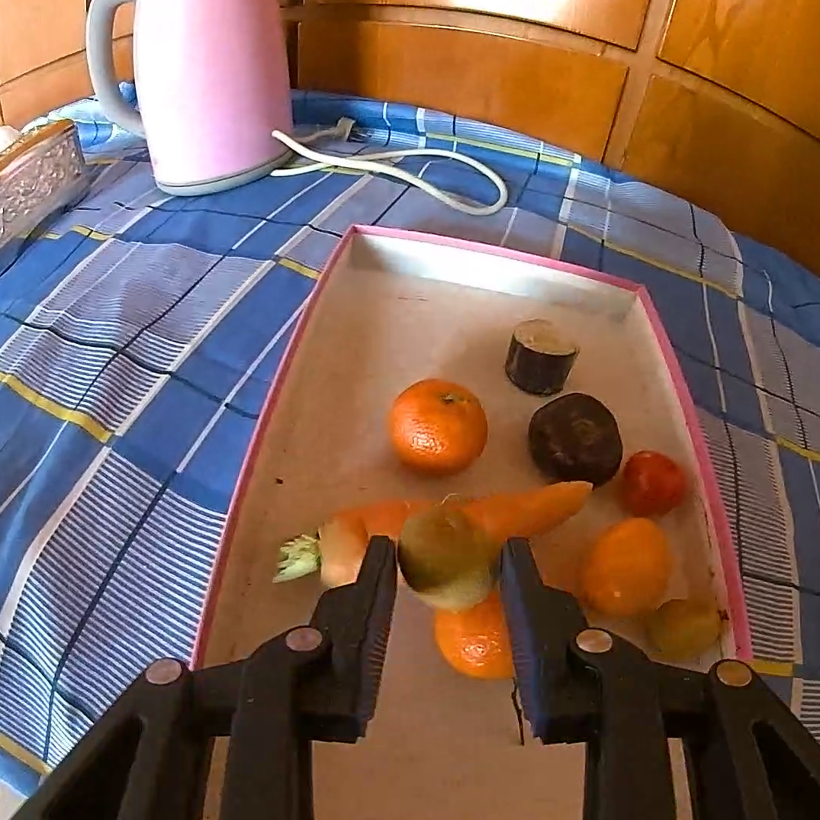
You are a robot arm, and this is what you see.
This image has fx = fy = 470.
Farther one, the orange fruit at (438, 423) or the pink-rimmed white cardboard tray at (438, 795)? the orange fruit
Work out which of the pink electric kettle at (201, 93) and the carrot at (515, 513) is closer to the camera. the carrot
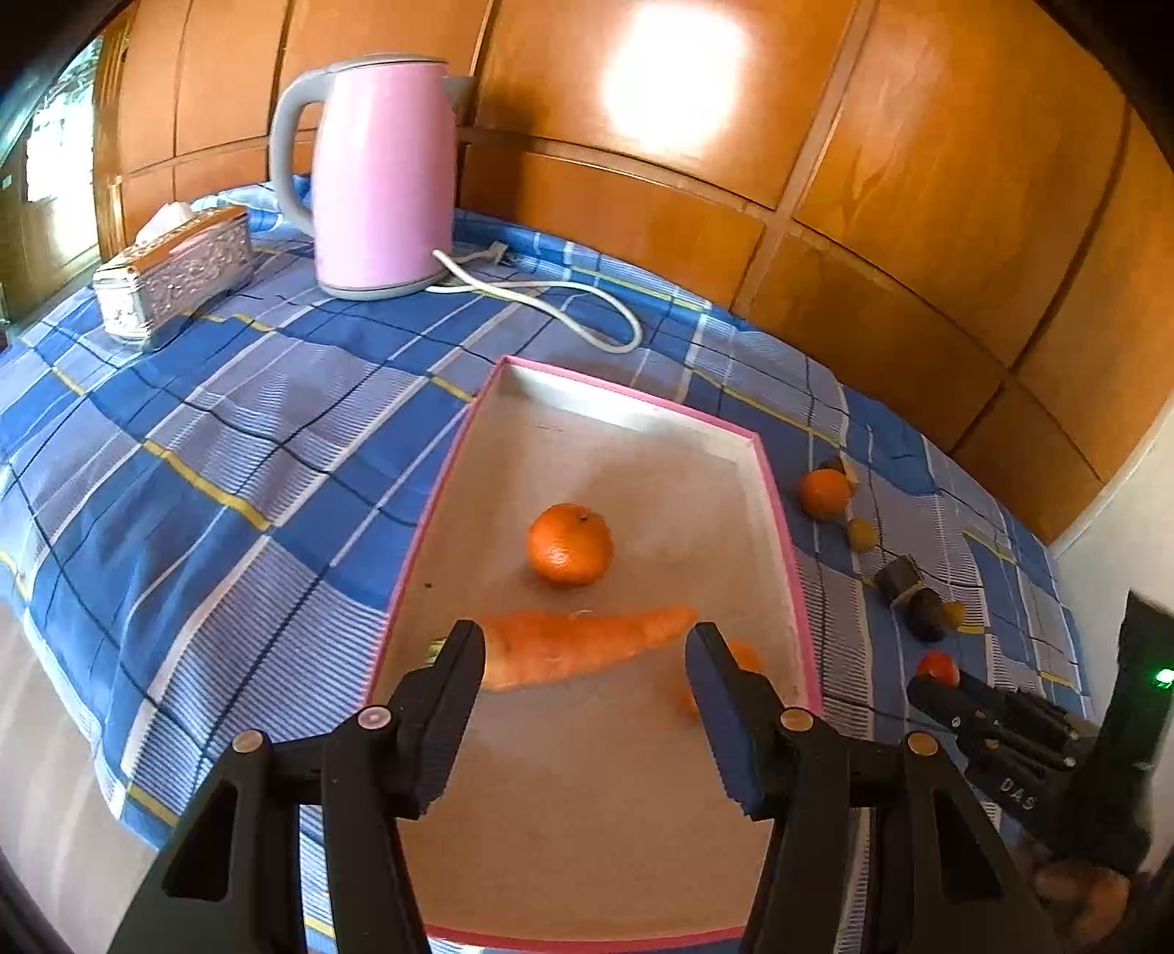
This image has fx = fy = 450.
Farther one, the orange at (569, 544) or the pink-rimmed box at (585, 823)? the orange
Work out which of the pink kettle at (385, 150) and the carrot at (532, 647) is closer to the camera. the carrot
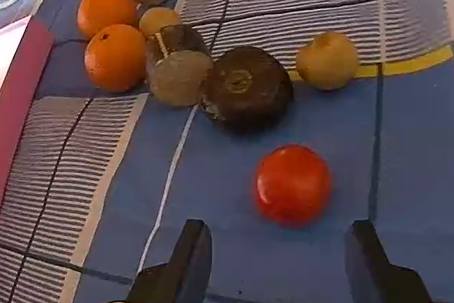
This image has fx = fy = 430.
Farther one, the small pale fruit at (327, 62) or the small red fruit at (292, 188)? the small pale fruit
